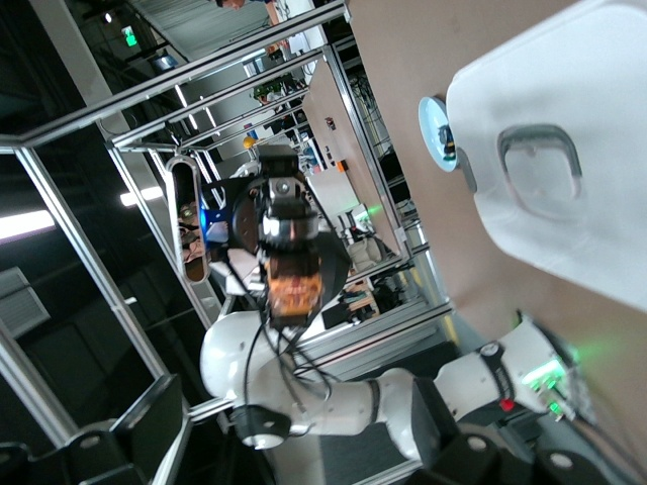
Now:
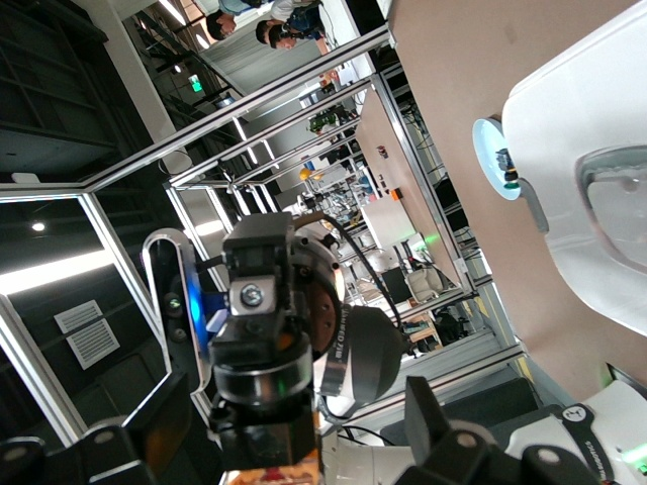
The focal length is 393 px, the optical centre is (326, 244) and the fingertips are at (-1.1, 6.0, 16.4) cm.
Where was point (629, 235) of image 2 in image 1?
[530, 190]
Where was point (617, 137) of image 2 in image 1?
[527, 116]
